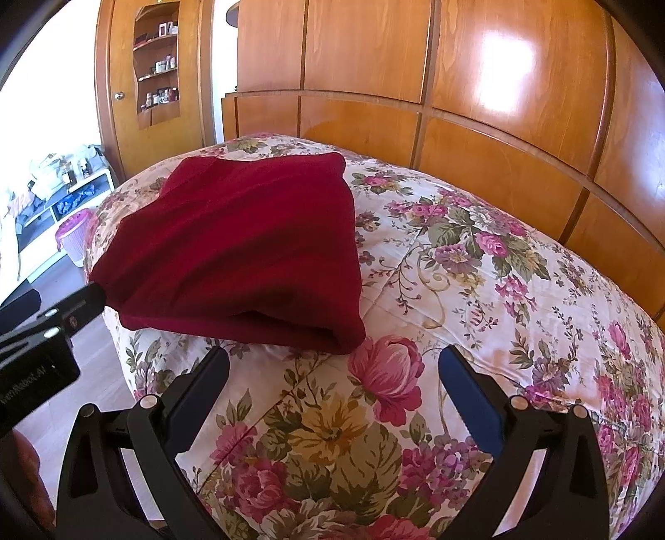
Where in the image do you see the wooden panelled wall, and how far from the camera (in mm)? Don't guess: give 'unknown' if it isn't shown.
478,104, 361 millimetres
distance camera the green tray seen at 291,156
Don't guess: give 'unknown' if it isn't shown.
unknown
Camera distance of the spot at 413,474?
111 millimetres
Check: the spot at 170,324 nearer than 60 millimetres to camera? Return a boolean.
false
